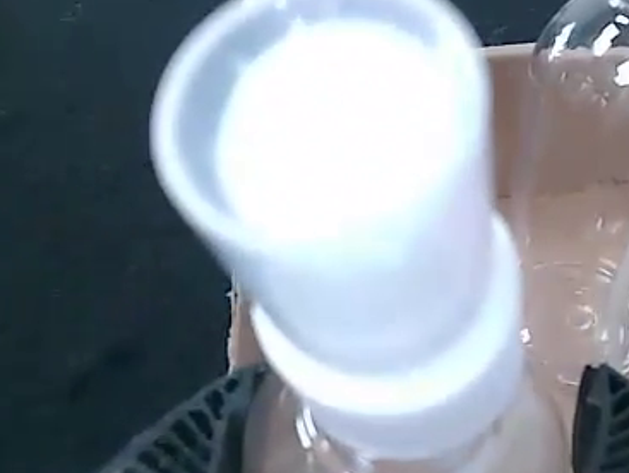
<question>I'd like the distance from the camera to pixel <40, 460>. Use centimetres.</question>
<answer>It's about 19.4 centimetres away.</answer>
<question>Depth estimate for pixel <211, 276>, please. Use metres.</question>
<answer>Pixel <211, 276> sits about 0.221 metres away.</answer>
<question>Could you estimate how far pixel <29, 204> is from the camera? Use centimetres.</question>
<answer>24.8 centimetres from the camera.</answer>
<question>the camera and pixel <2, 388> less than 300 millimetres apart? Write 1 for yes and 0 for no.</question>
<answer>1</answer>
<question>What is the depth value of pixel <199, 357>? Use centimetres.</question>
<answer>It's about 20.6 centimetres away.</answer>
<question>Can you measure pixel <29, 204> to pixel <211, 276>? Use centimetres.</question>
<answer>It comes to 6.8 centimetres.</answer>
